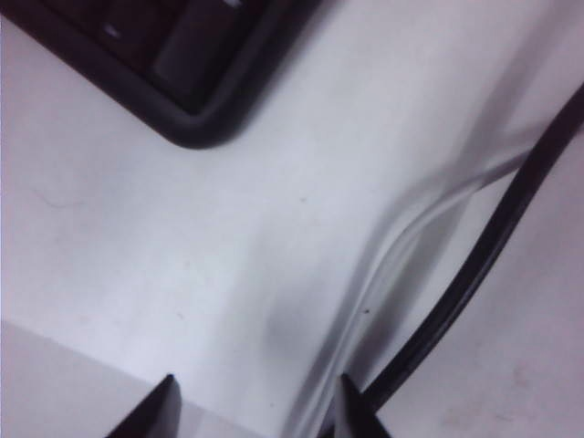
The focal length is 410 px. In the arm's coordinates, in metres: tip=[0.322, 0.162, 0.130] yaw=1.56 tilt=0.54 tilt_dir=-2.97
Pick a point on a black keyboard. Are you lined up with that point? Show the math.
Black keyboard: at (187, 64)
Where the gripper would land: (285, 328)
Offset right in the image: about -0.026 m
Offset up in the image: about 0.079 m
Image right, in the arm's axes = (cos(yaw), sin(yaw)) = (cos(1.56), sin(1.56)) = (0.011, 1.000)
Image up, in the arm's axes = (-sin(yaw), cos(yaw)) = (-1.000, 0.011)
Move = offset right * image right + offset up * image up = -0.026 * (0.011, 1.000) + 0.079 * (-1.000, 0.011) = (-0.079, -0.025) m
Goal = tip + move = (0.322, 0.162) + (-0.079, -0.025) = (0.243, 0.137) m
Distance to move = sqrt((-0.079)^2 + (-0.025)^2) = 0.083 m
Lined up (within 0.02 m)? 0.083 >= 0.02, so no
